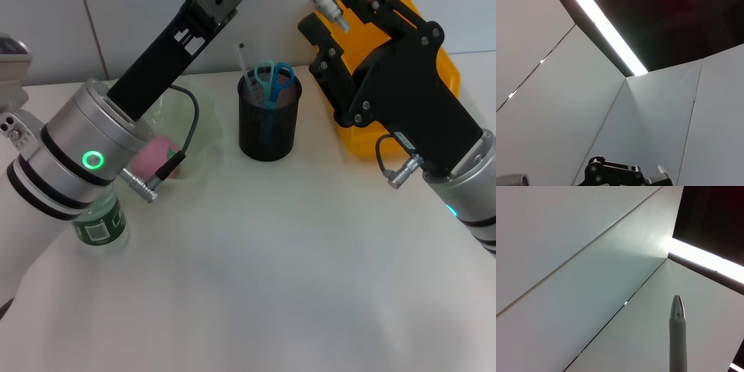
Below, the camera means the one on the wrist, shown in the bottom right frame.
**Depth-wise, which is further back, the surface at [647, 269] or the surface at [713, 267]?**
The surface at [713, 267]

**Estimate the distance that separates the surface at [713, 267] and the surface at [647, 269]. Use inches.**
84.1 inches

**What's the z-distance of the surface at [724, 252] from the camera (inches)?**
123.7 inches

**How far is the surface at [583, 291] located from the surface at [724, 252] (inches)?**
112.4 inches

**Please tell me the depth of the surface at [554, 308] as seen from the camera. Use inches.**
22.5 inches

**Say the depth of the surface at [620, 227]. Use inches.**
25.9 inches

